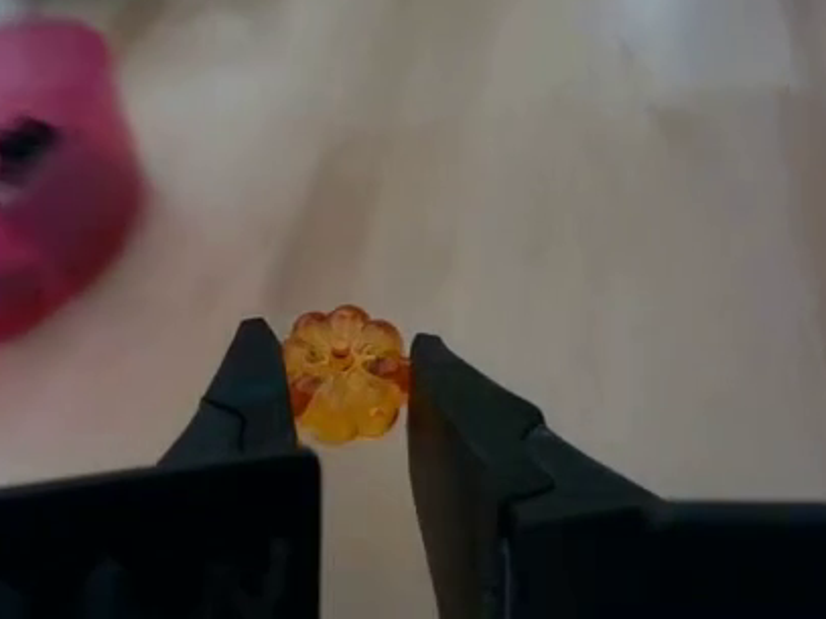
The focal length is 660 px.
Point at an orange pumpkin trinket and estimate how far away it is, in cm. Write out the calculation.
Position in the image: (346, 372)
Opposite edges: (338, 308), (359, 440)
Size in pixels = sqrt((359 - 338)^2 + (440 - 308)^2) = 134 px
True size ≈ 2.2 cm
Distance from the camera = focal length * true size / size in pixels = 660 * 2.2 / 134 = 10.8 cm
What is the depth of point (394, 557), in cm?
12.8
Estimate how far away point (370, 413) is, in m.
0.103
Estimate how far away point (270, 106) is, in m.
0.244
